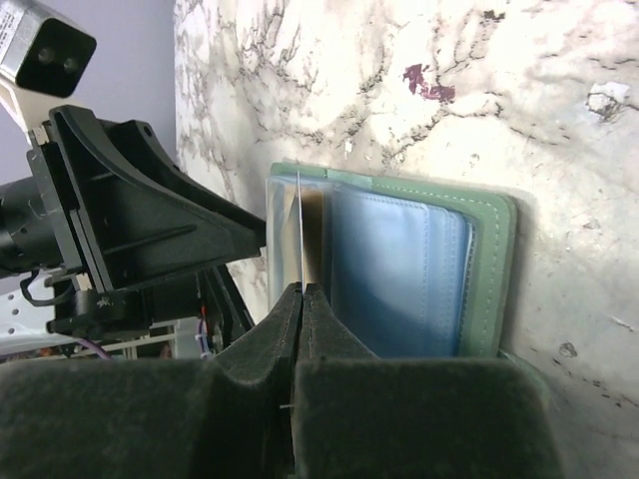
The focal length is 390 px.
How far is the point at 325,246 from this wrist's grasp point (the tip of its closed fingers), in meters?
0.021

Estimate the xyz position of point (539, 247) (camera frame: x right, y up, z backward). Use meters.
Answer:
(0.053, -0.001, -0.096)

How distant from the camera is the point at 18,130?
549 mm

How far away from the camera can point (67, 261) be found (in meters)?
0.211

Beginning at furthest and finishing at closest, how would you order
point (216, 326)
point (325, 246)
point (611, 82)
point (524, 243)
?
point (216, 326), point (325, 246), point (524, 243), point (611, 82)

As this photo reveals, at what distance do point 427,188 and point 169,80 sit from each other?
1.953 ft

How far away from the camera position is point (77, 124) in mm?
196

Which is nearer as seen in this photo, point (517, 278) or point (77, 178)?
point (517, 278)

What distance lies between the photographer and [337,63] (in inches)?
6.65

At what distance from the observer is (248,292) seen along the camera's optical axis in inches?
12.91

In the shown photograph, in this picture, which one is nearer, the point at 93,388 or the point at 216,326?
the point at 93,388

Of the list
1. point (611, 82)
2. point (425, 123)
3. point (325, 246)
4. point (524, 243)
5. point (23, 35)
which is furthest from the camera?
point (23, 35)

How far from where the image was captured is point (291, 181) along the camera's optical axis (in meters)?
0.194

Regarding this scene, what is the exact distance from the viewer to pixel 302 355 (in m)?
0.083

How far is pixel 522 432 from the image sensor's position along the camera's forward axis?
30mm

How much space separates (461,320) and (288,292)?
0.188 ft

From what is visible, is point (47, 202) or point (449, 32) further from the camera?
point (47, 202)

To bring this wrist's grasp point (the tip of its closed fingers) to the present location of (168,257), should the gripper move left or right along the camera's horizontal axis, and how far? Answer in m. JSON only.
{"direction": "left", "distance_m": 0.081}

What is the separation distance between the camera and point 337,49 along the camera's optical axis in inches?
6.61

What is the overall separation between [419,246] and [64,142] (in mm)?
188

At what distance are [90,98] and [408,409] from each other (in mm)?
677

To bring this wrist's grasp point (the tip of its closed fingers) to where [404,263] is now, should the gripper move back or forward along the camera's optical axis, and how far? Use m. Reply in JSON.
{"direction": "back", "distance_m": 0.029}

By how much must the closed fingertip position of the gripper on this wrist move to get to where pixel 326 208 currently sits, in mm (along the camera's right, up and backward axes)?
(8, 33, -10)

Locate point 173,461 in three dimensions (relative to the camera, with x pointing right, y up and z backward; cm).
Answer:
(-1.2, -1.7, -3.0)

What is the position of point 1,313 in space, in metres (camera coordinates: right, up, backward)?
(-0.316, -0.070, -0.380)

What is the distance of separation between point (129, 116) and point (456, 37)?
24.01 inches

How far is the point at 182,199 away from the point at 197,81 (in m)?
0.266
